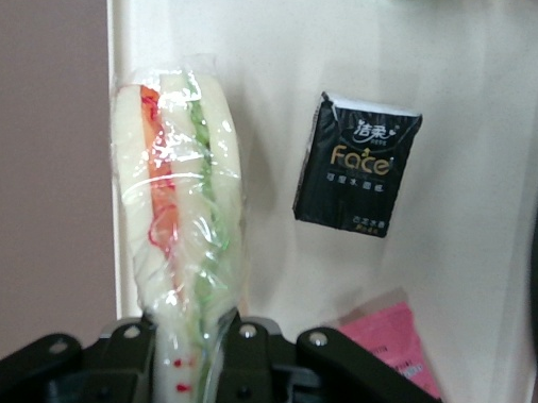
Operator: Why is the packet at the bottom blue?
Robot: It's pink, not blue.
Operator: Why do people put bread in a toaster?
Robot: To make it warm, brown and crisp.
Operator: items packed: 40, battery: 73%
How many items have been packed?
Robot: 40 items.
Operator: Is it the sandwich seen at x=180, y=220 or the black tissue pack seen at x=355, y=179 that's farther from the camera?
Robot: the black tissue pack
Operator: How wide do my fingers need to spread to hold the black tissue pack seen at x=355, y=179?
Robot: about 5.2 cm
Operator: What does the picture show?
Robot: A black gripper is at a plastic-wrapped sandwich on a white surface, with a small black pack and a pink packet nearby.
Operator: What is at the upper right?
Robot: A small black tissue pack.
